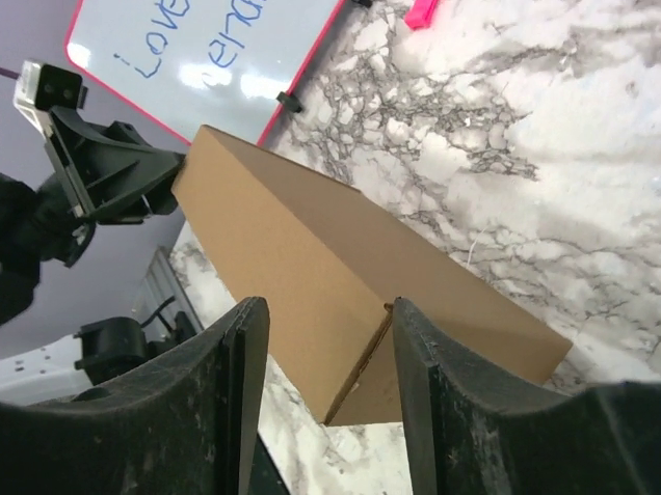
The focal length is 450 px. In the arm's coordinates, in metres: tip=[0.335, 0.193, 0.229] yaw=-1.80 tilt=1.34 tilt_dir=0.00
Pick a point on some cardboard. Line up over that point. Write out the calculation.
Cardboard: pixel (308, 248)
Spot straight below the gripper: (517, 348)
Error right in the image ≈ -0.052 m
Error up in the image ≈ 0.044 m
Image right, in the arm's axes = (cos(yaw), sin(yaw)) = (cos(-1.80), sin(-1.80)) = (-0.227, -0.974)
Image up, in the arm's axes = (-sin(yaw), cos(yaw)) = (0.974, -0.227)
Move = error right * image right + error up * image up = -0.052 * (-0.227, -0.974) + 0.044 * (0.974, -0.227) = (0.055, 0.041) m
Target = tip + move = (0.335, 0.193) + (0.055, 0.041) = (0.390, 0.234) m
Distance to move = sqrt(0.055^2 + 0.041^2) = 0.069 m
Lined up to begin with (within 0.02 m)? 0.069 >= 0.02, so no
